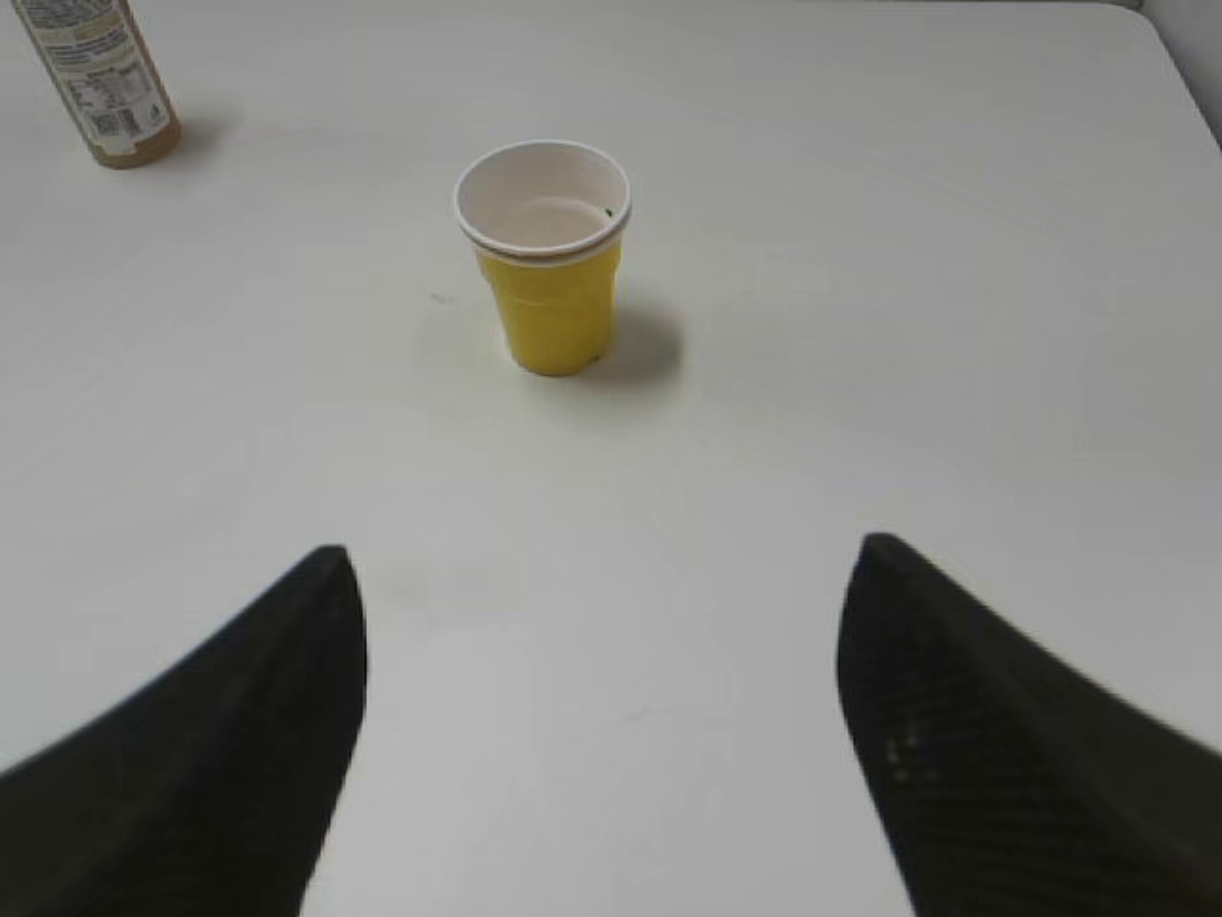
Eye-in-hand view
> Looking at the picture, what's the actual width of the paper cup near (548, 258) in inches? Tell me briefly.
The true width of the paper cup near (548, 258) is 2.3 inches.
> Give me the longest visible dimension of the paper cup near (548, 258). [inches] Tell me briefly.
The maximum extent of the paper cup near (548, 258) is roughly 3.8 inches.
